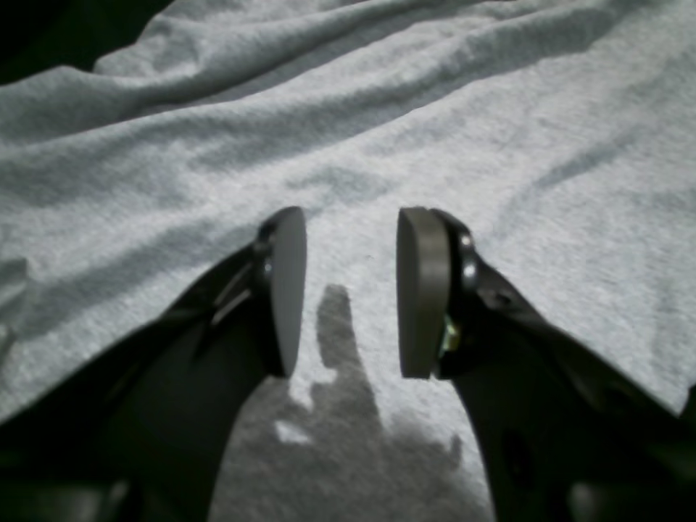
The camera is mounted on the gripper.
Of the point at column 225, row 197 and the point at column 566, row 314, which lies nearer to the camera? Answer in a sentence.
When the point at column 225, row 197 and the point at column 566, row 314 are compared by distance to the camera, the closer is the point at column 566, row 314.
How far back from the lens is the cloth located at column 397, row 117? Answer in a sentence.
From the lens, the cloth located at column 397, row 117 is about 26.9 cm away.
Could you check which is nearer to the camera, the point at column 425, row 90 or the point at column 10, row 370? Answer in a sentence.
Between the point at column 425, row 90 and the point at column 10, row 370, the lens is nearest to the point at column 10, row 370.
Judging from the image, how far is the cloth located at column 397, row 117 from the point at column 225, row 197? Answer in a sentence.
A string stretched from the cloth located at column 397, row 117 to the point at column 225, row 197 would measure 12.7 cm.
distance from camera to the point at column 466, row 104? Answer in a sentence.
Looking through the camera, the point at column 466, row 104 is about 26.6 cm away.
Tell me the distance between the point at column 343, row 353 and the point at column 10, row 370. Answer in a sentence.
A string stretched from the point at column 343, row 353 to the point at column 10, row 370 would measure 17.4 cm.
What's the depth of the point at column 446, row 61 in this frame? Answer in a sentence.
Seen from the camera, the point at column 446, row 61 lies at a depth of 27.4 cm.
